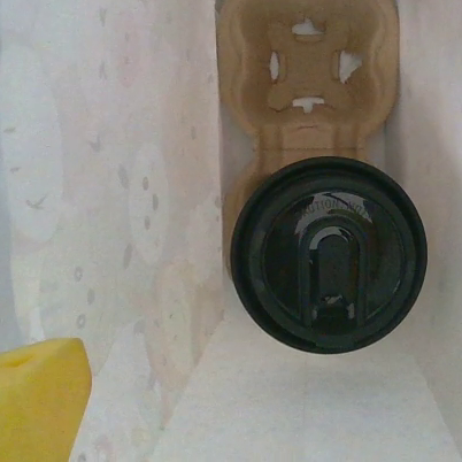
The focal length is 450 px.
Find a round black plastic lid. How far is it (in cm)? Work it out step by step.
Location: (329, 255)
Edge pixels: (231, 256), (425, 256)
Size in pixels = 425 - 231 = 194 px
True size: about 8.4 cm
Distance from the camera = focal length * true size / size in pixels = 450 * 8.4 / 194 = 19.5 cm
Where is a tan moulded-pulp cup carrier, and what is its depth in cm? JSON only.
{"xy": [308, 59], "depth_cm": 31.0}
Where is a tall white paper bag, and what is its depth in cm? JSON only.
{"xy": [95, 198], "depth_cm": 13.9}
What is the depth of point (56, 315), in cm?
11.7
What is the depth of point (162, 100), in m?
0.20
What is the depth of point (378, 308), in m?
0.19
